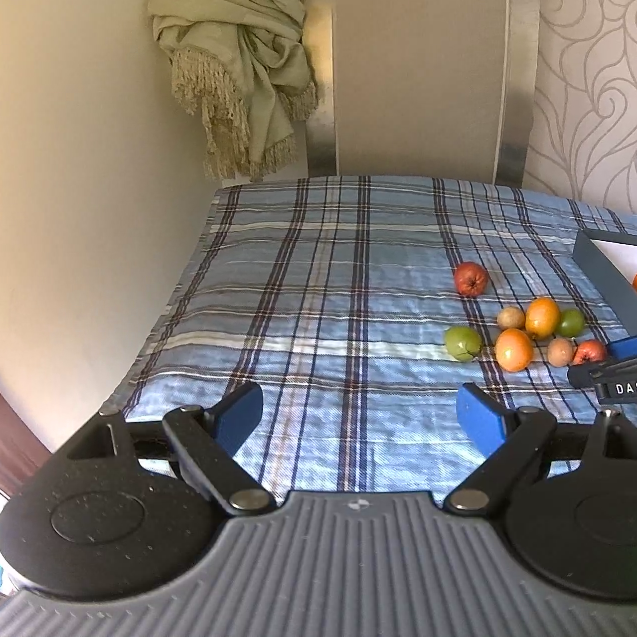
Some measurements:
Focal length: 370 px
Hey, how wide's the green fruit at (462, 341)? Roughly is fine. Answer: 30 millimetres
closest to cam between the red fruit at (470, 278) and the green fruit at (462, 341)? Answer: the green fruit
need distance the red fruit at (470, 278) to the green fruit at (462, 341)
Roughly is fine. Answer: 89 millimetres
